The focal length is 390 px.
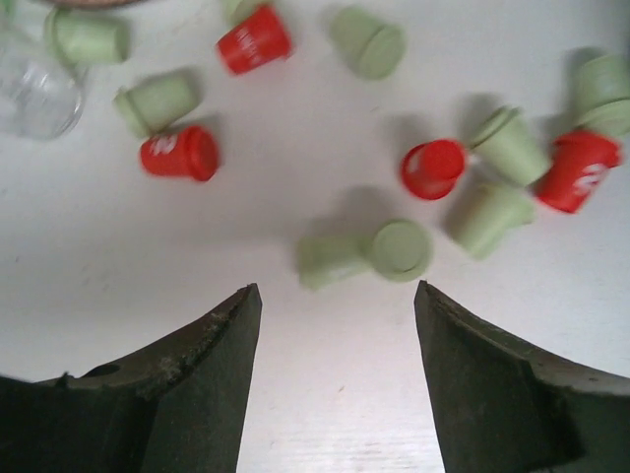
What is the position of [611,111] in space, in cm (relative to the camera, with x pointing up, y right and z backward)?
(7.0, 16.5, -21.3)

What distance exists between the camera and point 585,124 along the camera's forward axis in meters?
0.226

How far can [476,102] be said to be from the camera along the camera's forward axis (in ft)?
0.819

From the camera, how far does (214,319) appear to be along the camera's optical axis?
0.372ft

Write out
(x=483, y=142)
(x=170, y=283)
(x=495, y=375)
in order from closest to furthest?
(x=495, y=375)
(x=483, y=142)
(x=170, y=283)

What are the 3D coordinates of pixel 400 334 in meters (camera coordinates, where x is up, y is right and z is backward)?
(-0.061, 0.053, -0.244)

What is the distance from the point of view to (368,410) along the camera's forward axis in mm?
243

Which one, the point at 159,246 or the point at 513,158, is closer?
the point at 513,158

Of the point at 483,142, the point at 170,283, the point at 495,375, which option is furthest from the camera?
the point at 170,283

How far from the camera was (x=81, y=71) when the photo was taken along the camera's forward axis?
27.3 centimetres

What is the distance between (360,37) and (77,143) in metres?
0.209

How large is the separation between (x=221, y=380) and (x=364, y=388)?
0.543 feet

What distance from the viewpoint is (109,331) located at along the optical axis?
262 millimetres

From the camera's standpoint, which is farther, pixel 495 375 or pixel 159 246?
pixel 159 246

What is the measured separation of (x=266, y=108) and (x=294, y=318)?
0.142 metres

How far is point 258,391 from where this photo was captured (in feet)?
0.820

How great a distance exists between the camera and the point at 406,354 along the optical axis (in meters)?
0.243

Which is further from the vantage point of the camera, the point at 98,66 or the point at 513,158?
the point at 98,66

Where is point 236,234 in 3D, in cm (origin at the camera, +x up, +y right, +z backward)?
(0.3, -5.3, -25.8)

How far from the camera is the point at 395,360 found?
0.244 meters

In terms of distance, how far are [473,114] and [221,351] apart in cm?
22.5

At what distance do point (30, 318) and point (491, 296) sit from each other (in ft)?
1.026

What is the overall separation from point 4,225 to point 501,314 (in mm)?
346
